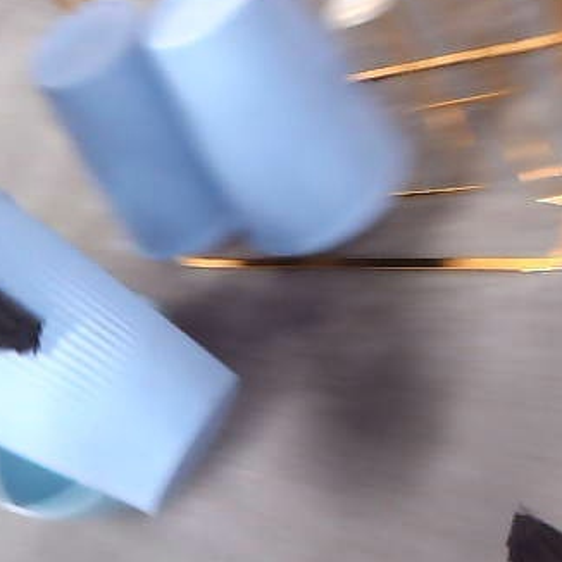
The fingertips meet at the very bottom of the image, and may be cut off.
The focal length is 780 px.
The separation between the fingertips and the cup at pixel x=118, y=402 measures twelve centimetres.
